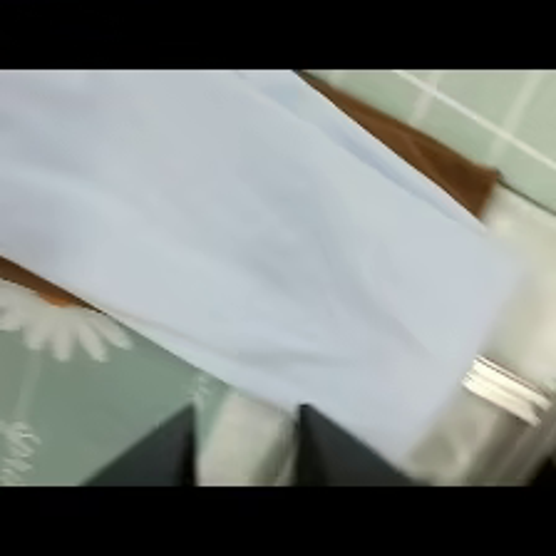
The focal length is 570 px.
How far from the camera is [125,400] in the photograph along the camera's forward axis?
446mm

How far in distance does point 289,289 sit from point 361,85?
0.471ft

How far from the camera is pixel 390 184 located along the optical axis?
0.384 metres

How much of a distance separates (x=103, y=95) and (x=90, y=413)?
0.780 ft

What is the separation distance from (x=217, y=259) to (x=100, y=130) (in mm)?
116

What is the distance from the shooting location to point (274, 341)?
0.422 metres

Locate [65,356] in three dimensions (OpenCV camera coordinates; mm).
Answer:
(-134, 36, 434)

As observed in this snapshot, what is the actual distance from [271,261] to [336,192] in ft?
0.214

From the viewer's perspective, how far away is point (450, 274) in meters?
0.404

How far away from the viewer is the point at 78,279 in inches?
16.20

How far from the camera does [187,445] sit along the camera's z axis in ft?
0.568

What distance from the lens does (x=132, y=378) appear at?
43.9cm

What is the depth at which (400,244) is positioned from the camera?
398 millimetres

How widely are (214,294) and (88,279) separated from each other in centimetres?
9.2

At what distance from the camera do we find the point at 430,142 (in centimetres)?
37.5

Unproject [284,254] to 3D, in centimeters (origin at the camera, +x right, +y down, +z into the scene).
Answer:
(3.0, -3.9, 40.3)

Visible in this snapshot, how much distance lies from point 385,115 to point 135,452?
0.986 feet

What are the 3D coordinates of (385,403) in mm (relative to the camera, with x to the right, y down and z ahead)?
(112, 73, 440)
